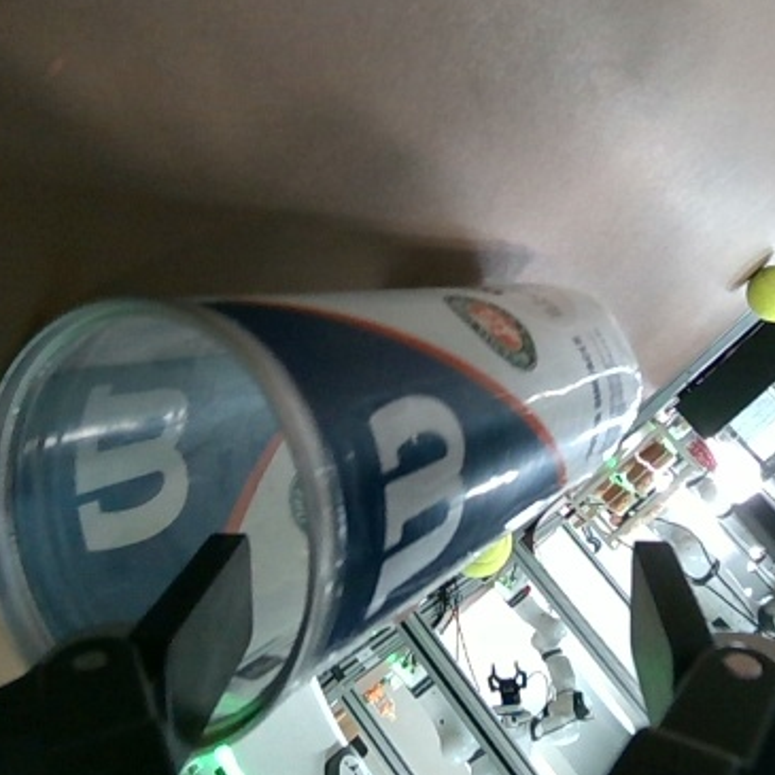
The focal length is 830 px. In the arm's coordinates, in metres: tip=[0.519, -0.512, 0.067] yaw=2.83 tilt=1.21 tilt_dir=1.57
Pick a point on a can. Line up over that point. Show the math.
Can: at (421, 429)
Spot straight below the gripper: (431, 587)
Offset right in the image ≈ 0.016 m
Offset up in the image ≈ 0.037 m
Image right, in the arm's axes = (cos(yaw), sin(yaw)) = (cos(2.83), sin(2.83)) = (-0.952, 0.307)
Image up, in the arm's axes = (-sin(yaw), cos(yaw)) = (-0.307, -0.952)
Move = offset right · image right + offset up · image up = 0.016 · (-0.952, 0.307) + 0.037 · (-0.307, -0.952) = (-0.027, -0.030) m
New position = tip + move = (0.519, -0.512) + (-0.027, -0.030) = (0.492, -0.542) m
Distance to move = √((-0.027)² + (-0.030)²) = 0.040 m
Lined up before moving (within 0.02 m)? 0.040 ≥ 0.02, so no
